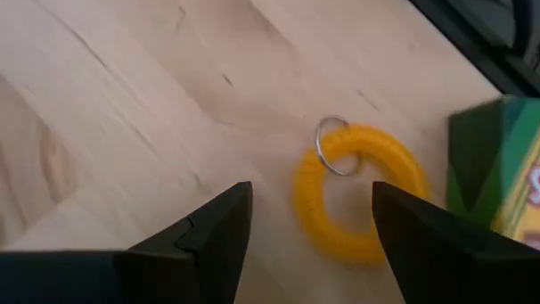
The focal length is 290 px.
### Side offset from my fingertips to the yellow-and-green crayon box seen at column 510, row 134? Give it in inches.
That's 2.4 inches to the right.

### What's the image-vertical offset of the yellow-and-green crayon box seen at column 510, row 134 from the gripper's line in the wrist camera? Give it in inches.
Offset is 1.1 inches up.

